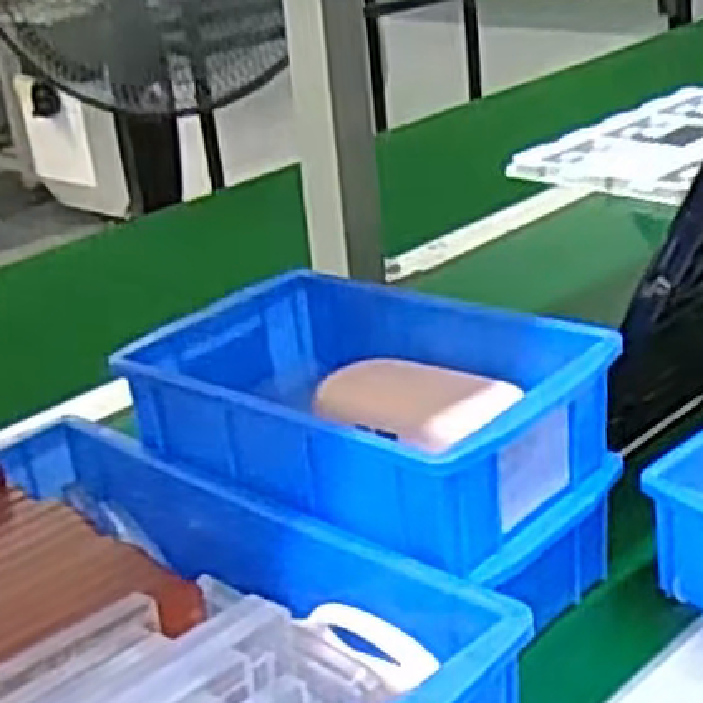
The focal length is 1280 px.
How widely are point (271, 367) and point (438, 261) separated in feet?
1.225

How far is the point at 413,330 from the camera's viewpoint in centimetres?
61.0

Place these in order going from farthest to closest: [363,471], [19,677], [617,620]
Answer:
[617,620] → [363,471] → [19,677]

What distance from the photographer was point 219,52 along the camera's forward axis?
8.542 feet

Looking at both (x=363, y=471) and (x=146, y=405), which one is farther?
(x=146, y=405)

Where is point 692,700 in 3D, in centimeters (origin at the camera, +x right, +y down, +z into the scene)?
(13.8, 14.1, 51.1)

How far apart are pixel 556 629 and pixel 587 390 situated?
0.359ft

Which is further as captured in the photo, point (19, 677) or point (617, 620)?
point (617, 620)

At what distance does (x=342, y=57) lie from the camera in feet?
2.856

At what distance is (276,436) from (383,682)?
118 mm

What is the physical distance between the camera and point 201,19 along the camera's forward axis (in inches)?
100.52

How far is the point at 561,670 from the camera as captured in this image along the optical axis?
565 millimetres

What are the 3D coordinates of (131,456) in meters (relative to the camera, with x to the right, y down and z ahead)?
(-0.101, 0.049, 0.594)

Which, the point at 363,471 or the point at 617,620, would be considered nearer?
the point at 363,471

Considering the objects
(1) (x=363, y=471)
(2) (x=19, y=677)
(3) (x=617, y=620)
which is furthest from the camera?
(3) (x=617, y=620)

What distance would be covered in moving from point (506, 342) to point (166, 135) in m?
0.902

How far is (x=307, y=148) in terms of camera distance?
893 mm

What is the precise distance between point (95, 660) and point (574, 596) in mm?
225

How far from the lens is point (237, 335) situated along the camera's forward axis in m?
0.635

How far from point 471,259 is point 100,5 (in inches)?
21.50

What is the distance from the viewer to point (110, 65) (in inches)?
53.24

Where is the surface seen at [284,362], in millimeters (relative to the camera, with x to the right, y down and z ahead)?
(-34, 6, 656)

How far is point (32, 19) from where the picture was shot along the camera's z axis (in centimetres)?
130.4
